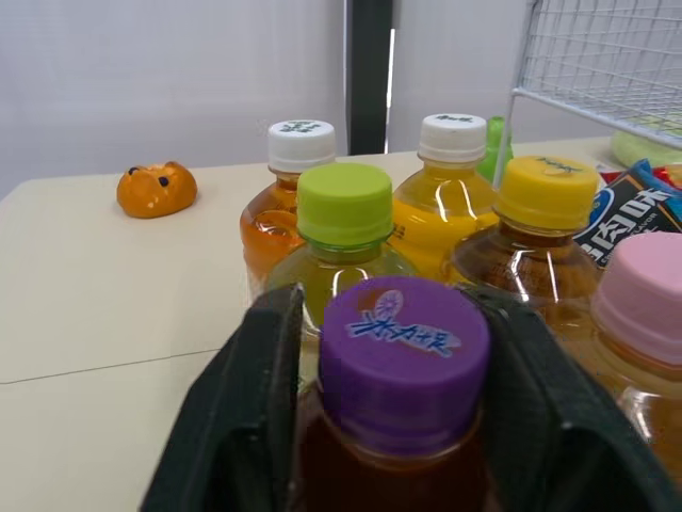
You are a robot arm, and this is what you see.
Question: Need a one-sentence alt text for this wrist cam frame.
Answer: A dark two-fingered gripper closes in on a capped drink bottle, with more bottles and a small orange figure on a pale tabletop behind it.

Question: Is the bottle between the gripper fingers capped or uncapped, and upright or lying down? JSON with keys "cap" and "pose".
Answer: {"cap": "capped", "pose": "upright"}

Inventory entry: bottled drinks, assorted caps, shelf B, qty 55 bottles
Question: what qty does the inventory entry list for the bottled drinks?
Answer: 55 bottles

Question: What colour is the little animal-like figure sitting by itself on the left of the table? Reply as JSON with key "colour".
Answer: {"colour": "orange"}

Question: What's the depth to the purple-capped bottle near column 404, row 346? No need to be exact.
Answer: Around 7cm.

Question: For this image, is point column 364, row 241 less than 6cm away from the camera? Reply YES or NO.
Answer: NO.

